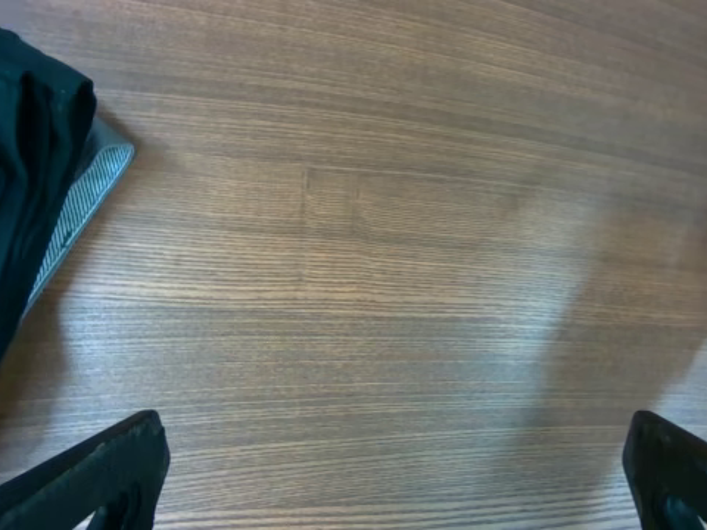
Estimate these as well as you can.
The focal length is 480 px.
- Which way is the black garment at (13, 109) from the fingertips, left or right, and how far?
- 0.170 m left, approximately.
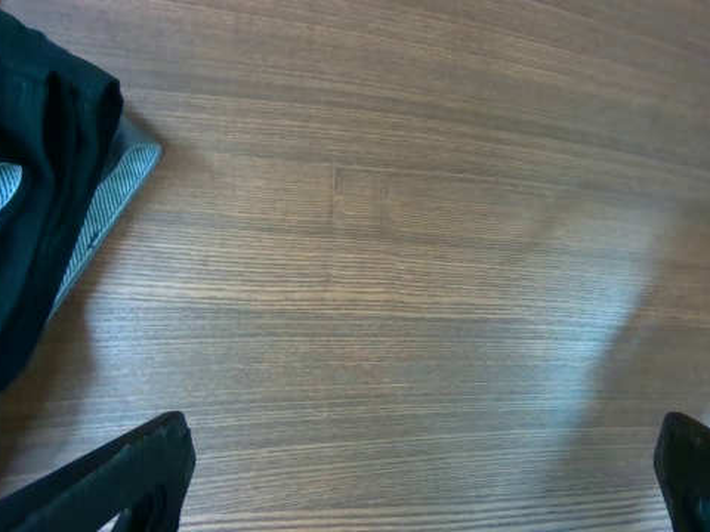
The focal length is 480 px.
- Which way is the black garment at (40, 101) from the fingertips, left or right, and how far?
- 0.169 m left, approximately.
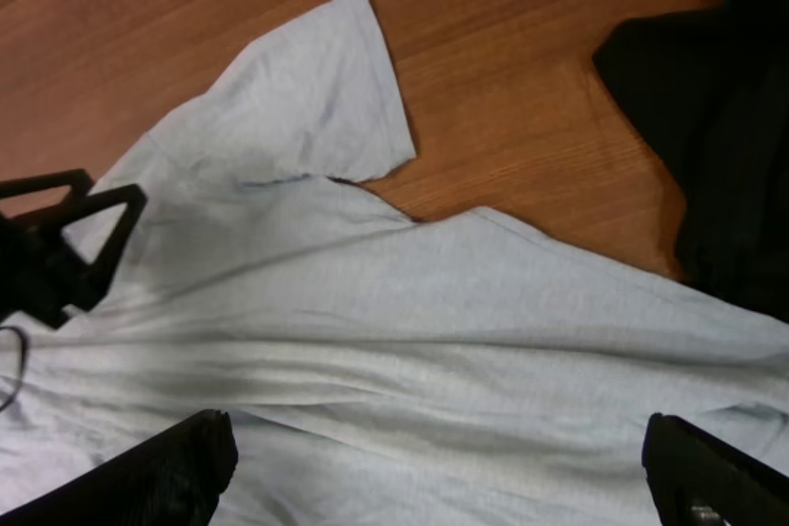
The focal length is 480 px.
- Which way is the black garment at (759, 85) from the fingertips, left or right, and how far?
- 0.211 m right, approximately.
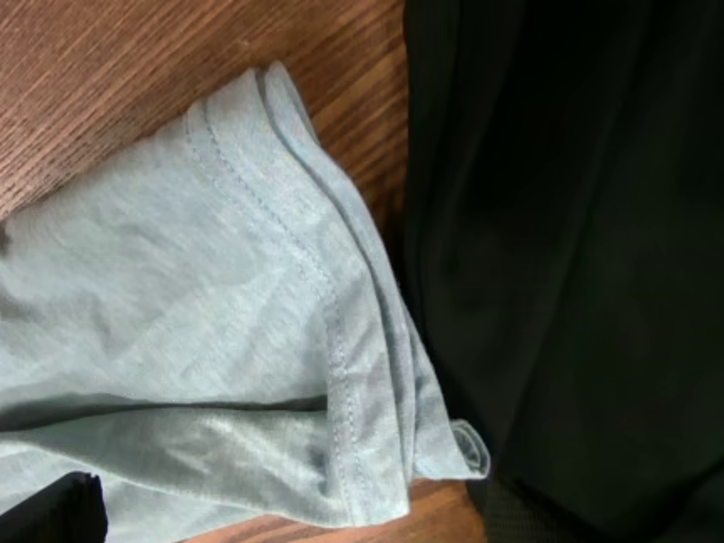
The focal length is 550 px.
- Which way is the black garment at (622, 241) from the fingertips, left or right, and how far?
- 0.096 m right, approximately.
